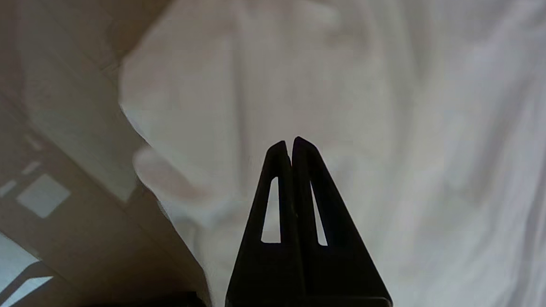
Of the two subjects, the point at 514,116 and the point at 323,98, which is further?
the point at 514,116

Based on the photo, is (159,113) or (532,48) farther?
(532,48)

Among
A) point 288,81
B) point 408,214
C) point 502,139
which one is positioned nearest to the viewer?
point 288,81

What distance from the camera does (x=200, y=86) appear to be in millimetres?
241

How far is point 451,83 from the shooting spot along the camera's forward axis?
0.358 metres

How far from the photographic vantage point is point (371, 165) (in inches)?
9.72

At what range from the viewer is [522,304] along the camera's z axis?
0.605 metres

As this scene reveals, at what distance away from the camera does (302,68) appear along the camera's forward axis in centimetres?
22.9

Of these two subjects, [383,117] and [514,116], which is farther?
[514,116]

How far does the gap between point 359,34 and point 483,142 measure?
0.977 feet

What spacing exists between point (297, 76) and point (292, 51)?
0.020 meters

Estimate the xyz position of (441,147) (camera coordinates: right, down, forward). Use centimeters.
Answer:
(19.3, -0.7, 35.7)

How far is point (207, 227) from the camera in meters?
0.266

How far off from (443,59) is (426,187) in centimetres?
14.4

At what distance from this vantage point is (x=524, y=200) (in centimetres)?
62.3

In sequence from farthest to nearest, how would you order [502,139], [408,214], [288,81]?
[502,139]
[408,214]
[288,81]

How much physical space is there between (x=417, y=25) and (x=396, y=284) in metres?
0.276

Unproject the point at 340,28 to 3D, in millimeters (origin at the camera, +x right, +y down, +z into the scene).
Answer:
(53, -100, 249)

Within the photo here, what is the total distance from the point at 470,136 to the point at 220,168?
34.4 cm

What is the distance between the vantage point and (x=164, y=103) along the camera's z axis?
0.850ft

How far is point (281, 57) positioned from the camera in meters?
0.228

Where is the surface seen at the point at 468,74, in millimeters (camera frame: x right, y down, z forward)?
(247, -100, 395)

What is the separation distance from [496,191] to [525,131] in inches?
8.55
